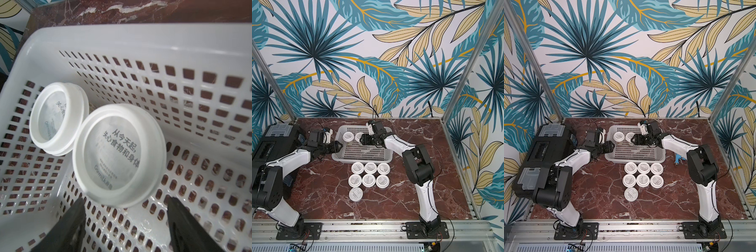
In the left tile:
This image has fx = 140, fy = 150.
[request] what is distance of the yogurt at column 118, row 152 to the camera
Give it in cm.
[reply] ~10.2cm
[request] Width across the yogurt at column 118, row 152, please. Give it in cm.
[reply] ~7.0cm
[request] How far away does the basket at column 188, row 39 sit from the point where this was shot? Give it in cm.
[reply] ~6.7cm
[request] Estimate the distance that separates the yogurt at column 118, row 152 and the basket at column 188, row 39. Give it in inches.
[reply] ~3.0in
